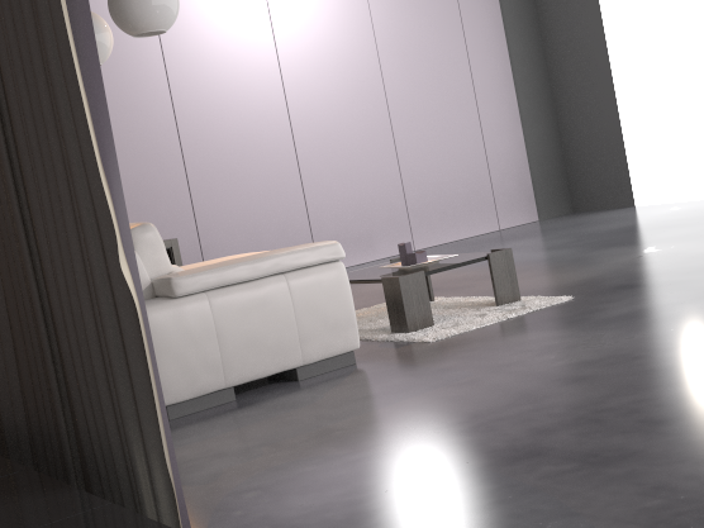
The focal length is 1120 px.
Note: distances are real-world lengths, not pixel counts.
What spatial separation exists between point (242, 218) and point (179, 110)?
1.00 meters

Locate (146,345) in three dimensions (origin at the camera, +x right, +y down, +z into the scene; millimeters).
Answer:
(-393, 154, 2204)

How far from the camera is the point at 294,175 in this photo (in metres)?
9.44

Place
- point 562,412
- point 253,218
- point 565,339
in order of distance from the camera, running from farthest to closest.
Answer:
point 253,218 → point 565,339 → point 562,412

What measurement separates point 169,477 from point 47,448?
2.69 ft

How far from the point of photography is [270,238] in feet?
30.5

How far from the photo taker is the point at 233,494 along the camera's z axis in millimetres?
3121

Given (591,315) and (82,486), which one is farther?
(591,315)

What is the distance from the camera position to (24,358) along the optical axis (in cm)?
299

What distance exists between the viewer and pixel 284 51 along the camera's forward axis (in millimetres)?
9417

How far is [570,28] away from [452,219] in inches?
87.1

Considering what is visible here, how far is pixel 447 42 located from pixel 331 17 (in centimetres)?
125

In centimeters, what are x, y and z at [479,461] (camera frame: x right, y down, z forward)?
(33, 52, 294)

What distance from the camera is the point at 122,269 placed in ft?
7.15

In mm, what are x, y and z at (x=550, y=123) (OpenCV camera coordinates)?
(1961, -1391, 10942)

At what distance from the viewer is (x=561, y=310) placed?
16.8 ft

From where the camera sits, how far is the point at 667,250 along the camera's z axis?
21.6 ft

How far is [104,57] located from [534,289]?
2533mm

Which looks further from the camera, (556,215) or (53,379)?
(556,215)

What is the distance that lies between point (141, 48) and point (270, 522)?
6563 millimetres

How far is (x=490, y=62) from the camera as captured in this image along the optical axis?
34.6 ft

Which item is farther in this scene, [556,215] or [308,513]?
[556,215]

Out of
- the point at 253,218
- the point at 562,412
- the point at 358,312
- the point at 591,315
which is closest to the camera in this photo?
the point at 562,412
